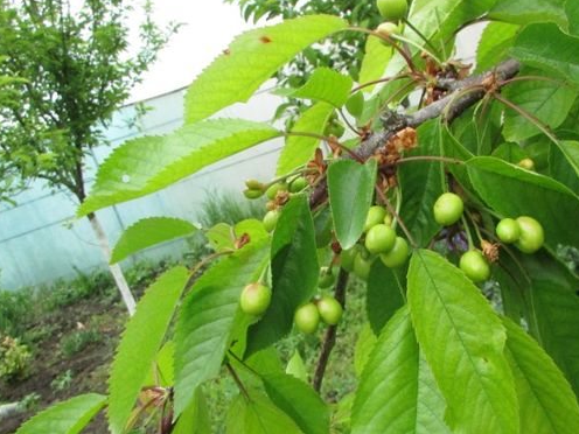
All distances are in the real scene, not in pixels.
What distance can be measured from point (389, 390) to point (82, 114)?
206 inches

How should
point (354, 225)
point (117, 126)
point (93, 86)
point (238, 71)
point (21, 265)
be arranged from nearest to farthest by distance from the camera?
point (354, 225) → point (238, 71) → point (93, 86) → point (117, 126) → point (21, 265)

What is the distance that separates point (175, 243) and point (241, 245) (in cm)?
738

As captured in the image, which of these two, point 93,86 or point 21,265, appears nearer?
point 93,86

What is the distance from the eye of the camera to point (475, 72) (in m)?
0.57

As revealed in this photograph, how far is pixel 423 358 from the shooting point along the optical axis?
1.33 ft

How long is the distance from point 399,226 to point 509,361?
0.14 meters

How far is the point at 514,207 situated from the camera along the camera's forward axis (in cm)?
42

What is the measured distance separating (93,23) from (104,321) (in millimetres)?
2604

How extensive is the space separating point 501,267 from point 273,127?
211mm

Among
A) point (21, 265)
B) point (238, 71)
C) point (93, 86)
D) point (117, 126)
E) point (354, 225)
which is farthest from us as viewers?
point (21, 265)

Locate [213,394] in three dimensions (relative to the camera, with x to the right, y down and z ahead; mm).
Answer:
(-411, 963, 3292)

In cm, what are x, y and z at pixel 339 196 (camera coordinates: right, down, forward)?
(4, -1, 43)

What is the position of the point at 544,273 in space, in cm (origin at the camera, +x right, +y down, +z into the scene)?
(19, 4, 45)

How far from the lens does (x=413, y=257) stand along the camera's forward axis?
0.42 m

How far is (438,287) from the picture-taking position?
39 cm

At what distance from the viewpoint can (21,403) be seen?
4.26 m

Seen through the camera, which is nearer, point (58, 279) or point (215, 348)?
point (215, 348)

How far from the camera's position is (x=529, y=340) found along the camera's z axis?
38 cm

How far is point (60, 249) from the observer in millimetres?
8906

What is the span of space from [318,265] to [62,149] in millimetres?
4294

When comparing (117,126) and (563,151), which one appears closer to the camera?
(563,151)

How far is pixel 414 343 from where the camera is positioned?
411mm
